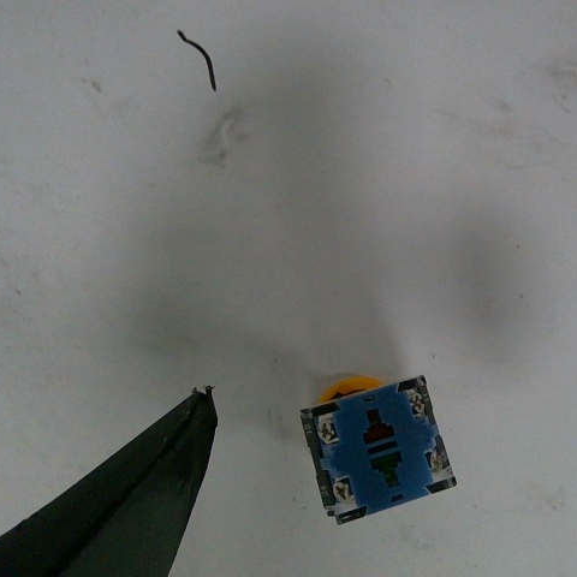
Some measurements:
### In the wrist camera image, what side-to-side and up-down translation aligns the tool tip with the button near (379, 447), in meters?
Left: 0.004 metres and down: 0.025 metres.

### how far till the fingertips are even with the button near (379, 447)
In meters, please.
0.008 metres.

